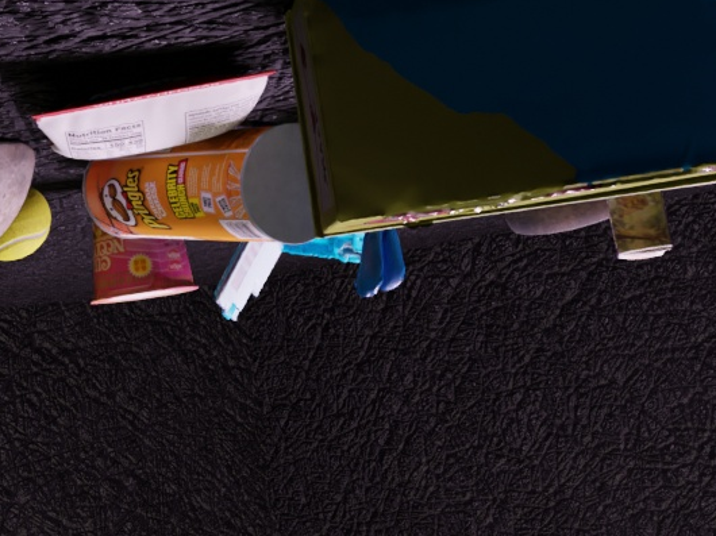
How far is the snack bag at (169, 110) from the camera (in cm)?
73.7
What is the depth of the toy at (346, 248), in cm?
96.4
